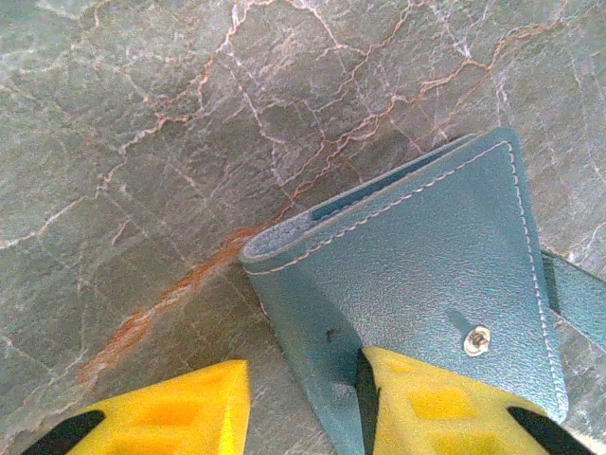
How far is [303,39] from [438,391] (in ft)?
0.26

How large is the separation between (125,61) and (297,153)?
41 millimetres

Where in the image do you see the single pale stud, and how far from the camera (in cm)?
(476, 338), 10.0 cm

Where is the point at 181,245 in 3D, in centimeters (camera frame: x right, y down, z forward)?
(-2.7, 0.4, 8.6)

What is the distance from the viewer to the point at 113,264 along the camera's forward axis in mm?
82

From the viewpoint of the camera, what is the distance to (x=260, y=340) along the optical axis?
10.0 cm

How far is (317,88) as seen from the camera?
0.09 m

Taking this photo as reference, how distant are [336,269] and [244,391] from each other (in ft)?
0.12

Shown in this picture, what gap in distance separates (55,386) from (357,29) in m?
0.11

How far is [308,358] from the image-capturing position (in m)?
0.09

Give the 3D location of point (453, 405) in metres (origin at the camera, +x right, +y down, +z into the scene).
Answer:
(0.029, 0.033, 0.069)

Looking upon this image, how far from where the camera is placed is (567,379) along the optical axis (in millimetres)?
158

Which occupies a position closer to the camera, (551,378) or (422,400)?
(422,400)

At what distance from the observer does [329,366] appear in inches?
3.46

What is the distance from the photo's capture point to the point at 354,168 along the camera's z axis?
0.10 meters

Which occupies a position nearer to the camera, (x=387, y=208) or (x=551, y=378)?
(x=387, y=208)

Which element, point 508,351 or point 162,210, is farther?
point 508,351

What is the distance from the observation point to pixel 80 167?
0.07 metres
